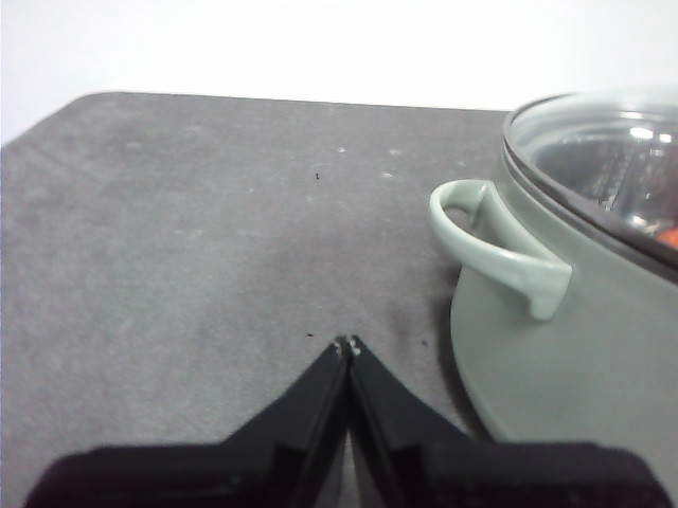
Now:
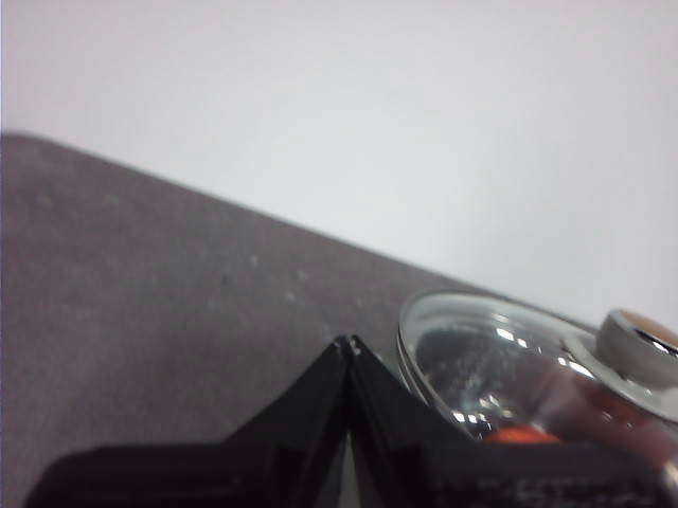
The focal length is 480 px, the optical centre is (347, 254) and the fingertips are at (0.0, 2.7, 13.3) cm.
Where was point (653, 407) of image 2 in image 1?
out of view
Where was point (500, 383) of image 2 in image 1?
[647, 194]
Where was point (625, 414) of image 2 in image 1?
out of view
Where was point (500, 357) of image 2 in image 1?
[641, 162]
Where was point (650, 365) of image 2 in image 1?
out of view
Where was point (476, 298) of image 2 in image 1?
[592, 95]
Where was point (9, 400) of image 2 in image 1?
[150, 317]
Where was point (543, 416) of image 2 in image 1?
out of view
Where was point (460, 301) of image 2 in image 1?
[573, 102]
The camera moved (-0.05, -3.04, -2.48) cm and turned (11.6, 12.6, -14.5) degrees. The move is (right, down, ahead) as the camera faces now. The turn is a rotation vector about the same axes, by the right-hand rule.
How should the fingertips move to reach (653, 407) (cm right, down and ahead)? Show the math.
In image 1: out of view, so can't triangulate
Depth ≈ 22.6 cm
Right of the camera = (x − centre x) × depth / focal length = (653 − 347) × 22.6 / 480 = 14.4 cm
Down from the camera = (y − centre y) × depth / focal length = (407 − 254) × 22.6 / 480 = 7.2 cm
Offset = (right, down, depth) − fingertips = (14.4, 7.2, 22.6) − (0.0, 2.7, 13.3) = (14.4, 4.5, 9.3) cm
Would the fingertips close on that exact spot? no
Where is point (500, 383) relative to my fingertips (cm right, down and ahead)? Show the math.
In image 1: (647, 194)
Lens distortion: small
Without the rotation = (647, 194) rotated by (-11.6, -12.6, 14.5) degrees = (512, 349)
Disparity in y = 349 − 383 = -34 px
Pixels from centre = 349 − 254 = 95 px
Depth = (focal length × move down − pixels from centre × move ahead) / disparity = (480 × (-3.04) − 95 × (-2.48)) / (-34) = (-1459.2 − (-235.6)) / (-34) = -1223.6 / (-34) = 36.0 cm
Right of the camera = (x − centre x) × depth / focal length = (500 − 347) × 36.0 / 480 = 11.5 cm
Down from the camera = (y − centre y) × depth / focal length = (383 − 254) × 36.0 / 480 = 9.7 cm
Offset = (right, down, depth) − fingertips = (11.5, 9.7, 36.0) − (0.0, 2.7, 13.3) = (11.5, 7.0, 22.7) cm
Would the fingertips close on that exact spot? no
